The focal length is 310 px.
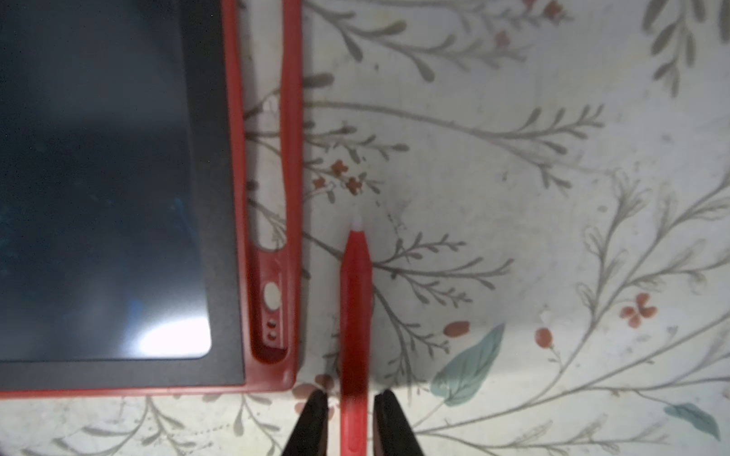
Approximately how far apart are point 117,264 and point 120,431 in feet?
0.186

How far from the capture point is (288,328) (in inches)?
3.48

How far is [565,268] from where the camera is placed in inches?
3.79

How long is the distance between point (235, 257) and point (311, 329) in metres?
0.030

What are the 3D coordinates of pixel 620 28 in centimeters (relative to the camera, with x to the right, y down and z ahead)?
(6.4, -4.6, 7.9)

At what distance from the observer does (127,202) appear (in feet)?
0.242

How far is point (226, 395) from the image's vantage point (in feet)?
0.311

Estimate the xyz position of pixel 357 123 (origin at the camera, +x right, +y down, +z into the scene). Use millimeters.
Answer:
(-2, -25, 77)

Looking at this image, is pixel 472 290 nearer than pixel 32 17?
No

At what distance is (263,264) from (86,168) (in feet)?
0.151

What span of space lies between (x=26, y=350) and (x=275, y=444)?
7.6 centimetres

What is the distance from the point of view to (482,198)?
0.285ft

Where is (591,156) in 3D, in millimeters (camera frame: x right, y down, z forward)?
(63, -19, 87)

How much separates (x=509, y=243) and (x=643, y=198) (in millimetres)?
41

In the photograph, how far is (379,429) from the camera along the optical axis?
8.2cm

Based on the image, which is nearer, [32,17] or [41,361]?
[32,17]

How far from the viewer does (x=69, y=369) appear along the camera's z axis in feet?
0.274

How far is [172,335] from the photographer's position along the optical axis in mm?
84

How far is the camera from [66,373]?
0.084 meters

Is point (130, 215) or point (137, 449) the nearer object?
point (130, 215)

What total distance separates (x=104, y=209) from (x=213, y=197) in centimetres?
2.7
